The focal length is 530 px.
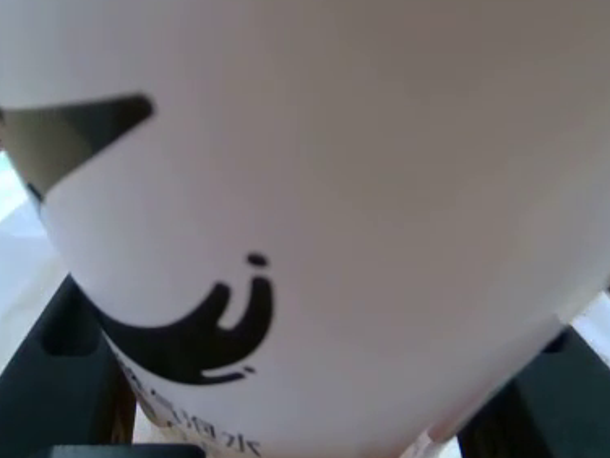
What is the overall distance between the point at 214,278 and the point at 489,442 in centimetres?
5.7

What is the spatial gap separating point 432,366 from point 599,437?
0.03 meters

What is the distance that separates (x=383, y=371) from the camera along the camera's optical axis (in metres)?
0.06

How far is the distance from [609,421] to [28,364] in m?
0.08

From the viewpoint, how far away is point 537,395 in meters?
0.08

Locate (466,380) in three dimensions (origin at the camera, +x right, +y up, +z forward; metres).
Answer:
(0.019, -0.018, 0.067)

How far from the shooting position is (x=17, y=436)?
6.4 centimetres

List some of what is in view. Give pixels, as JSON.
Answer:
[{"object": "bottle", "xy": [346, 168]}]

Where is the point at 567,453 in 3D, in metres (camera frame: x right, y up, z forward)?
(0.033, -0.028, 0.071)

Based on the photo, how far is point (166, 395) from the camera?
0.07 meters

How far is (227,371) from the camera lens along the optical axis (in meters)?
0.06

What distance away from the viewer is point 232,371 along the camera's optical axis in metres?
0.06

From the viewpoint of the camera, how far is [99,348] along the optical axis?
0.262 feet

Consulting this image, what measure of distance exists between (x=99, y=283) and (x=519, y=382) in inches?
2.37

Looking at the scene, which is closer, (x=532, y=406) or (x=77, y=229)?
(x=77, y=229)

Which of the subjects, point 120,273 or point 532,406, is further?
point 532,406

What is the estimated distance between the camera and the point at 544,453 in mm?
71
